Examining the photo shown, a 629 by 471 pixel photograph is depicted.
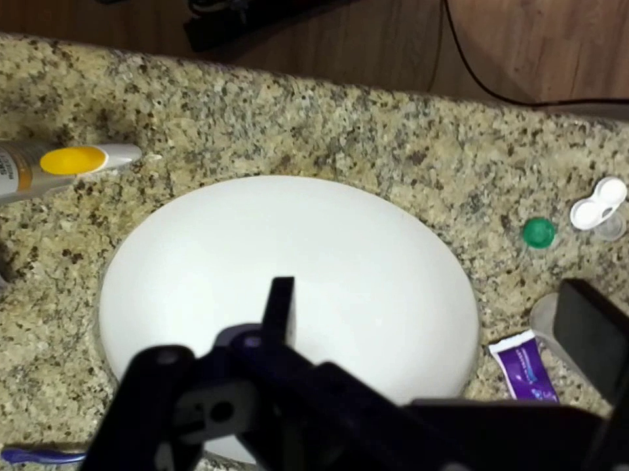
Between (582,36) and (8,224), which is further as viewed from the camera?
(582,36)

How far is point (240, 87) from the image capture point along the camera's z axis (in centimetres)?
46.6

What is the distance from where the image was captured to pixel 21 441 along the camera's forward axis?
54.6 centimetres

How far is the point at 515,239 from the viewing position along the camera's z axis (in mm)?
491

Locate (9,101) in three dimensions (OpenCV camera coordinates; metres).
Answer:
(-0.289, -0.128, 0.474)

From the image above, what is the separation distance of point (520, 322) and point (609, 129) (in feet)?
0.713

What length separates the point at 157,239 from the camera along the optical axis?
499 millimetres

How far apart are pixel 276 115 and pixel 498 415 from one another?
1.361 feet

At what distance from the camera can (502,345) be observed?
1.663ft

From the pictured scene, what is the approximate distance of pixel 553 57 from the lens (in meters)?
1.304

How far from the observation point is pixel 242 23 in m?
1.208

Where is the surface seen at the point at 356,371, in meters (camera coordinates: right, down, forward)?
(0.047, 0.149, 0.525)

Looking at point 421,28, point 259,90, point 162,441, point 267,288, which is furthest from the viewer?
point 421,28

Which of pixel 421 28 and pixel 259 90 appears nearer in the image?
pixel 259 90

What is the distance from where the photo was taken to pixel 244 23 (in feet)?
3.963

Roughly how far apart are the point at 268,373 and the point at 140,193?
42.6cm

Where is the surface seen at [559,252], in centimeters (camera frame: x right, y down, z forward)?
(25.8, 1.8, 49.3)

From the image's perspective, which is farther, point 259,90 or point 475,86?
point 475,86

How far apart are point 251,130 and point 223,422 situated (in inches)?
15.32

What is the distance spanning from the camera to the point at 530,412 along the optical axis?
9.2 cm

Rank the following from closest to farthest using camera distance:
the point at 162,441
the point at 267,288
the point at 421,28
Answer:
the point at 162,441 < the point at 267,288 < the point at 421,28

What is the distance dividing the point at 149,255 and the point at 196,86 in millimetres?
177

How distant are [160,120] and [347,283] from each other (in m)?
0.247
